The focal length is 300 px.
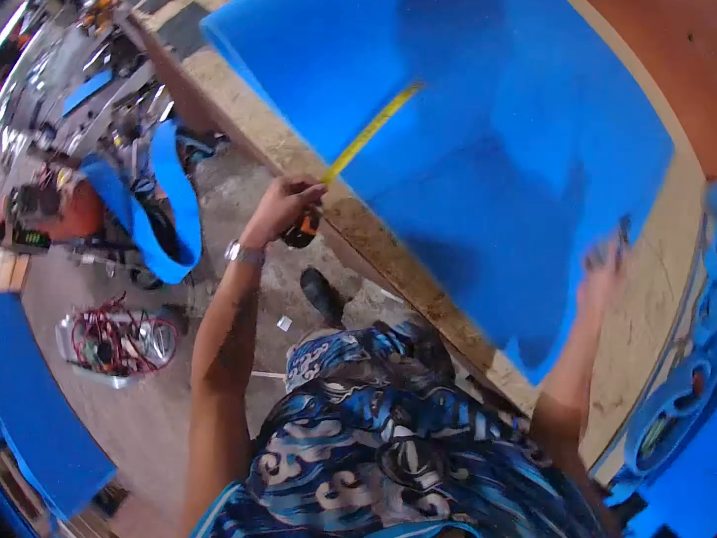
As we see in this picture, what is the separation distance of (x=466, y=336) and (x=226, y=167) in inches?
52.27

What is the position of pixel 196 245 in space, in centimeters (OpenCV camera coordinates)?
(-77.7, -10.5, 129.3)

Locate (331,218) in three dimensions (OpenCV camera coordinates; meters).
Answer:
(-0.047, -0.086, 0.514)

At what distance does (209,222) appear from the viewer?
1337 mm

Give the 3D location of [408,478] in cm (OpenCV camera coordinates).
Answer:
(3.3, 16.3, 19.1)

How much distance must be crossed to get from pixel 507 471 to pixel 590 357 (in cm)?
26.7

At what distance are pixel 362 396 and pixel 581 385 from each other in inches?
12.64

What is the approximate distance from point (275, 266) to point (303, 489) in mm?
1304

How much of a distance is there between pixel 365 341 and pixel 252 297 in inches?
11.58

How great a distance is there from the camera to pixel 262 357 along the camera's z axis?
133.8 centimetres

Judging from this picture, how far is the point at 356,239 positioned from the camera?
51.0 centimetres

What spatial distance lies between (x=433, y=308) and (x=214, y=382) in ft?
1.209

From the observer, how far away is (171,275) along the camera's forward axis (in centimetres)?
119.1

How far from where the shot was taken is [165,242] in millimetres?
1224

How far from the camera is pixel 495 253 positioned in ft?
1.596

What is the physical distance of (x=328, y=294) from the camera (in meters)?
1.311

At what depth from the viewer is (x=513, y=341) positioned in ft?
1.647

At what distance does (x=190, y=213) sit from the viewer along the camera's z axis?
128.9 cm
